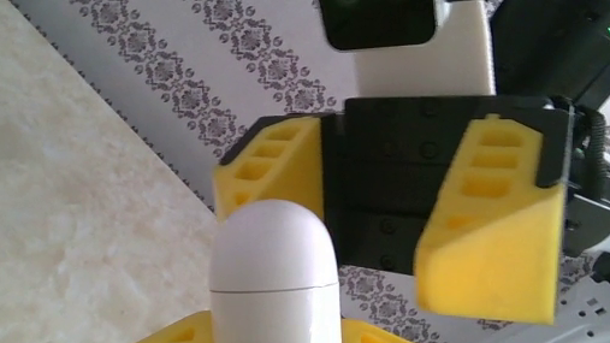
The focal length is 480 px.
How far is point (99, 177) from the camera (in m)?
0.548
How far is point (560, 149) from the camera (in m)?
0.119
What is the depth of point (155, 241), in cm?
55.0
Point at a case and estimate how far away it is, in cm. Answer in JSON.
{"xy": [274, 321], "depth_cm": 7.0}
